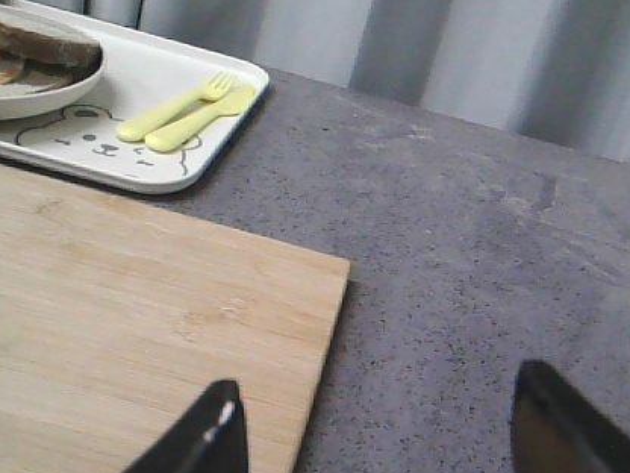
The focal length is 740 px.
pixel column 488, row 408 observed depth (cm): 38.4
nearer to lens (pixel column 190, row 43 / pixel column 618, row 438): pixel column 618, row 438
real distance pixel column 121, row 272 to pixel column 211, row 220 (cm): 10.0
direct distance pixel column 488, row 408–pixel column 618, row 438 (cm): 30.9
